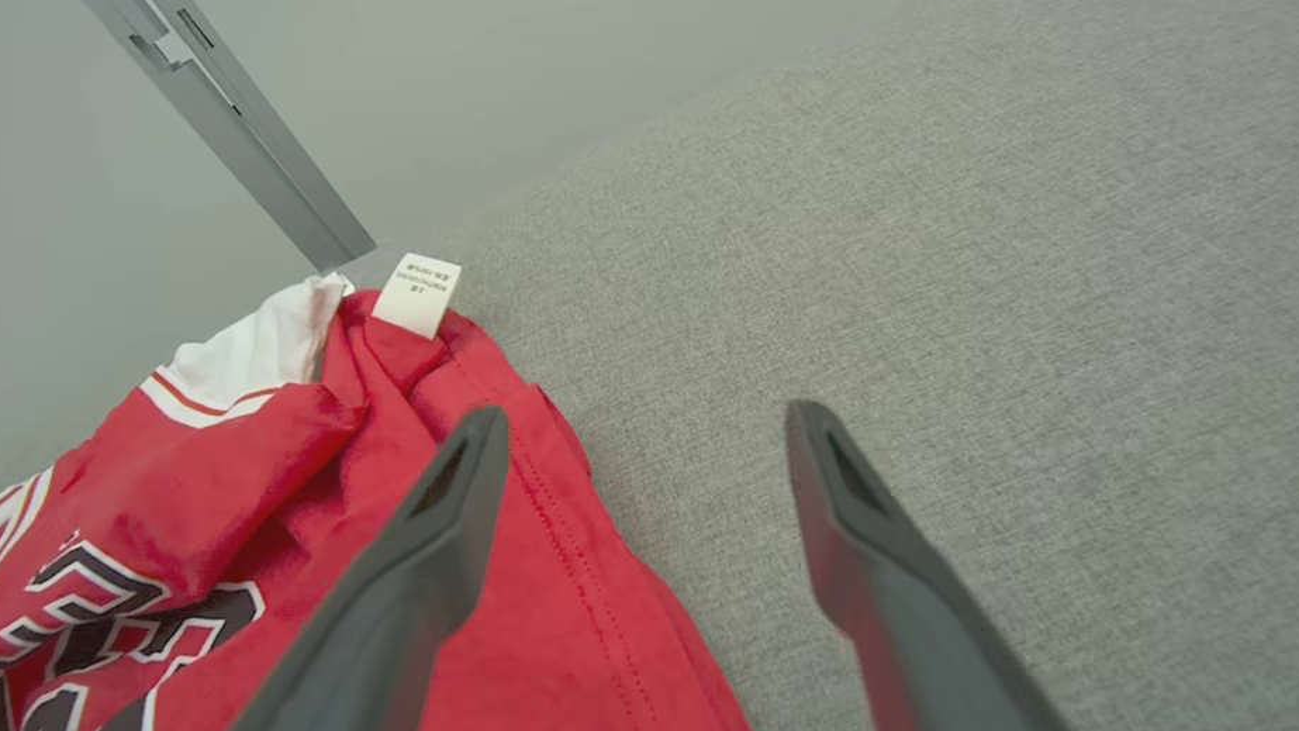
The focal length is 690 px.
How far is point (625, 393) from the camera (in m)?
0.239
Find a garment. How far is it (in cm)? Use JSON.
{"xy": [30, 704], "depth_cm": 21.4}
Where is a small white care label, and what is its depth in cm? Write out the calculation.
Pixel: (417, 292)
Endpoints: (402, 326), (429, 258)
Span in the image = sqrt((429 - 402)^2 + (326 - 258)^2) = 73 px
Actual span ≈ 3.0 cm
Depth = focal length * actual span / span in the image = 690 * 3.0 / 73 = 28.4 cm
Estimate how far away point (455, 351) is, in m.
0.284
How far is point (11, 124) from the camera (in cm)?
60.1
